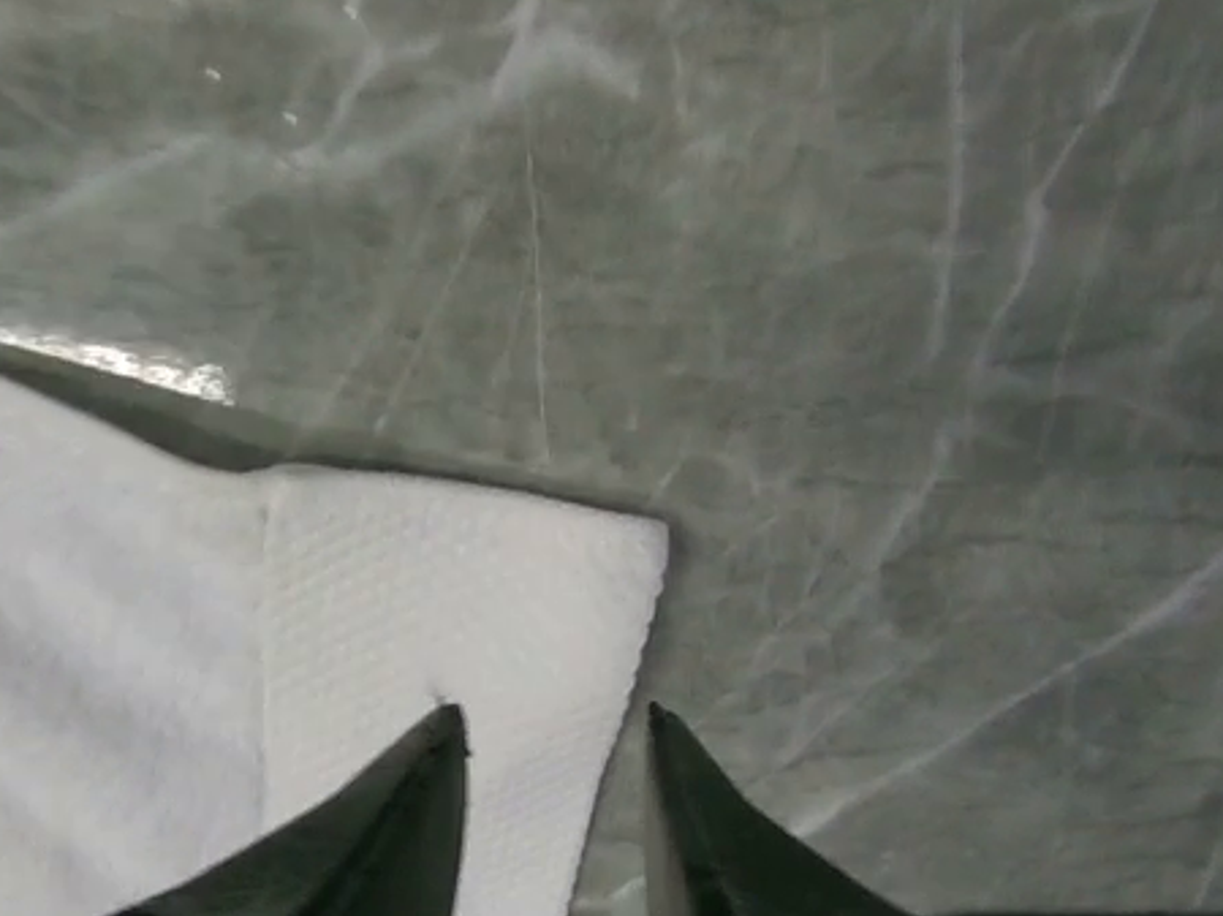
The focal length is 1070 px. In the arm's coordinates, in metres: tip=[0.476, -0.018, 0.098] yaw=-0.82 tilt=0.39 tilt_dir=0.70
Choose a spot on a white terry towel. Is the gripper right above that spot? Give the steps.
White terry towel: pixel (28, 661)
Where the gripper would land: (559, 521)
Offset right in the image ≈ -0.116 m
Offset up in the image ≈ -0.032 m
Image right, in the arm's axes = (cos(yaw), sin(yaw)) = (cos(-0.82), sin(-0.82)) = (0.682, -0.731)
Image up, in the arm's axes = (-sin(yaw), cos(yaw)) = (0.731, 0.682)
Move = offset right × image right + offset up × image up = -0.116 × (0.682, -0.731) + (-0.032) × (0.731, 0.682) = (-0.103, 0.063) m
Target = tip + move = (0.476, -0.018) + (-0.103, 0.063) = (0.373, 0.045) m
Length of the move = √((-0.103)² + 0.063²) = 0.121 m
Lined up (within 0.02 m)? 0.121 ≥ 0.02, so no
